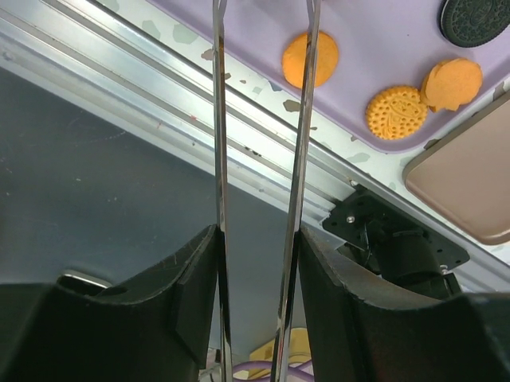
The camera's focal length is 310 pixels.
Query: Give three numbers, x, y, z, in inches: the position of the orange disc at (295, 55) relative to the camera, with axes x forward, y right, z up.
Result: [9.0, 1.0, 4.1]
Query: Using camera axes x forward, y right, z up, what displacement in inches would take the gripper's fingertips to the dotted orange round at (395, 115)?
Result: [4.3, 4.4, 3.3]
